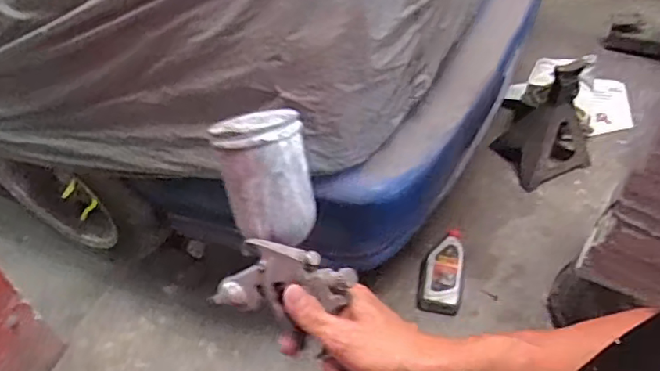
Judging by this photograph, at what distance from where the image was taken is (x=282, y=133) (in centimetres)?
47.9

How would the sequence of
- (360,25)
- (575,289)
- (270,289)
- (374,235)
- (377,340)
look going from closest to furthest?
(377,340)
(270,289)
(360,25)
(374,235)
(575,289)

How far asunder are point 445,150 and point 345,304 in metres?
0.732

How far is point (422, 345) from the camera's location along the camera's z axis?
42.6 cm

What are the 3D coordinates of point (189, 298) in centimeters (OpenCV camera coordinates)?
(-38.3, 30.8, 154.8)

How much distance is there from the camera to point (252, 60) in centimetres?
88.9

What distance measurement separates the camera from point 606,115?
1.914 m

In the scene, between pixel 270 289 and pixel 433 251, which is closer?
pixel 270 289

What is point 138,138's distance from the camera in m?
1.104

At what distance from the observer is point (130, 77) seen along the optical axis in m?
1.076

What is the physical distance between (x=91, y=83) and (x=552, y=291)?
120.6cm

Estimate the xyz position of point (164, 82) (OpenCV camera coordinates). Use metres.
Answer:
(-0.302, -0.188, 1.036)

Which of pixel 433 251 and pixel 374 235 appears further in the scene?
pixel 433 251

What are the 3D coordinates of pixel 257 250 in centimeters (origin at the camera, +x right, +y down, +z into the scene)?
(-6.0, 5.3, 47.0)

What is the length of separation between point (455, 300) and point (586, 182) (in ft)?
2.075

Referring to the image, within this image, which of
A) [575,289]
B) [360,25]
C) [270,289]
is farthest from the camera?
[575,289]

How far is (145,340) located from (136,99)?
2.425ft

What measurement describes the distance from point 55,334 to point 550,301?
4.179 ft

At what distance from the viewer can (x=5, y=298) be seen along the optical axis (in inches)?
48.73

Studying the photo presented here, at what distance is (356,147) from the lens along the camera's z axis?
3.209ft

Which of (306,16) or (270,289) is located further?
(306,16)

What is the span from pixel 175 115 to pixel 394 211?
0.452 m

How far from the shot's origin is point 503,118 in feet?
6.072
